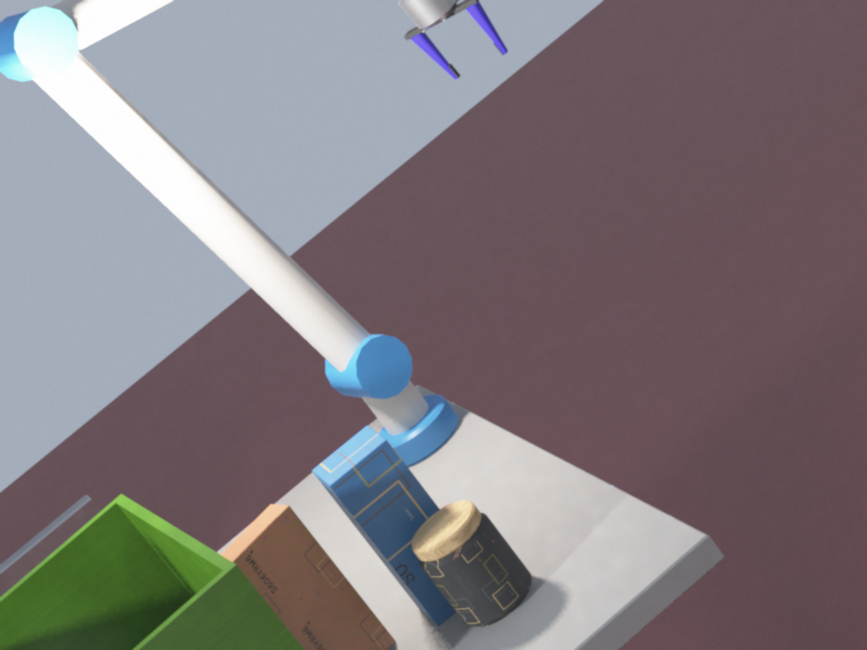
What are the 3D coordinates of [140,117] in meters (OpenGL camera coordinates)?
(-0.314, 0.223, -2.846)

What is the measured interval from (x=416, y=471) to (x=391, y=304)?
11.345 feet

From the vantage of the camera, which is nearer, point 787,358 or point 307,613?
point 307,613

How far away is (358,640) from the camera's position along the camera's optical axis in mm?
2627

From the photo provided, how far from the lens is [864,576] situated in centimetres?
402.8

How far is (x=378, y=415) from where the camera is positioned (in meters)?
3.007

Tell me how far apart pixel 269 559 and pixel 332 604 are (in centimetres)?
8.3

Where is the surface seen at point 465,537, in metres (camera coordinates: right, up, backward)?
(0.030, -0.201, -2.516)

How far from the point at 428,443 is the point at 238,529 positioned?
287.1cm

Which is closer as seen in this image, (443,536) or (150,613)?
(443,536)

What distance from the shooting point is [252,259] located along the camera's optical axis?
2905 millimetres

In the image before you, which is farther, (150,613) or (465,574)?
(150,613)

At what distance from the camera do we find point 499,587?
8.302ft

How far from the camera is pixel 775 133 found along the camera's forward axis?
5800 millimetres

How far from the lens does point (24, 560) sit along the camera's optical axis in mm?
5300

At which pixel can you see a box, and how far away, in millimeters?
[385,511], 2580 millimeters

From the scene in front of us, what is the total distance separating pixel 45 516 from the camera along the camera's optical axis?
6718 mm

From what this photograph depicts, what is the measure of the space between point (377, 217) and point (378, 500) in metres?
4.549
